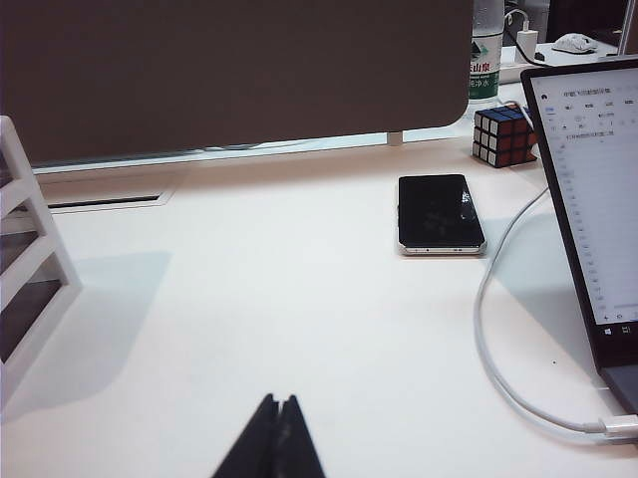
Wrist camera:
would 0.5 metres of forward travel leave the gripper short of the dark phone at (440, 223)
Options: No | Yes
No
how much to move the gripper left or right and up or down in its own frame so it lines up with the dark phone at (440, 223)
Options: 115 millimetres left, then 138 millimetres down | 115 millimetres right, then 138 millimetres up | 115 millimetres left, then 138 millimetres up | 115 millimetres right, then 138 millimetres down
115 millimetres right, then 138 millimetres down
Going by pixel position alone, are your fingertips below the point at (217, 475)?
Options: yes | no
no
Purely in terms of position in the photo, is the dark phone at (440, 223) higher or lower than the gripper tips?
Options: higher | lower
higher
